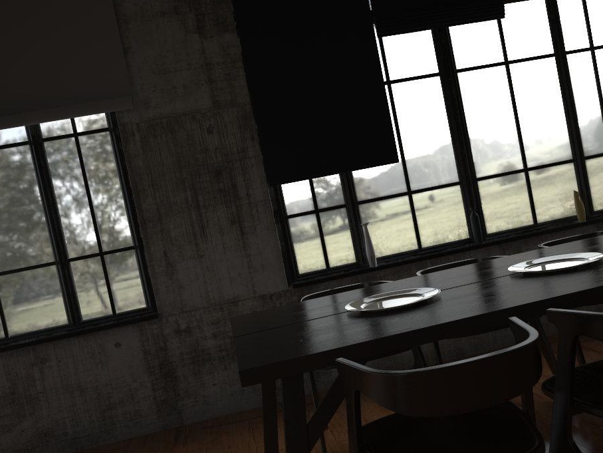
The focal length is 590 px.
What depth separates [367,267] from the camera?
536 centimetres

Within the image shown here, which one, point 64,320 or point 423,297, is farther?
point 64,320

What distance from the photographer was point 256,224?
5188 millimetres

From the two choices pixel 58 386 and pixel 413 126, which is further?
pixel 413 126

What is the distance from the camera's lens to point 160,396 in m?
5.05

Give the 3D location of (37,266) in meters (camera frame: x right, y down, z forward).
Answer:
(-2.23, 0.34, 5.02)

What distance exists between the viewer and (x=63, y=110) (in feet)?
15.9

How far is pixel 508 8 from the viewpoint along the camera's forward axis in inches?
223

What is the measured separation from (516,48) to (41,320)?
4.99 m

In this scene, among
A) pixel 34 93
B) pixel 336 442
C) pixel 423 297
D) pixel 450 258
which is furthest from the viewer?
pixel 450 258

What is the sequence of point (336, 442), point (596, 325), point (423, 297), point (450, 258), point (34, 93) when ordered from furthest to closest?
point (450, 258) > point (34, 93) > point (336, 442) > point (423, 297) > point (596, 325)

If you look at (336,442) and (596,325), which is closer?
(596,325)

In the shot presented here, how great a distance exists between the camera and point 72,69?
4960 millimetres

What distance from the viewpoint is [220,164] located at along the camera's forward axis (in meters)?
5.15

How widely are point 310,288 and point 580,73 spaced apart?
11.1ft

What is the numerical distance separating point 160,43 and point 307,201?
185 cm

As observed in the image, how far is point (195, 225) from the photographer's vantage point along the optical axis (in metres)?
5.11

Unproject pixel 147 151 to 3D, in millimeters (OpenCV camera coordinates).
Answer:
(-1313, -632, 5068)

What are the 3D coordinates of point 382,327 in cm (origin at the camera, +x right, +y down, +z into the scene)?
(36, 45, 262)

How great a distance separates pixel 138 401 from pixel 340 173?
2.67 m

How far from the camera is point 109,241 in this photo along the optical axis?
5112 millimetres

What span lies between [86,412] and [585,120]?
17.5 ft

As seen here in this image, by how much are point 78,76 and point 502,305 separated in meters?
3.96
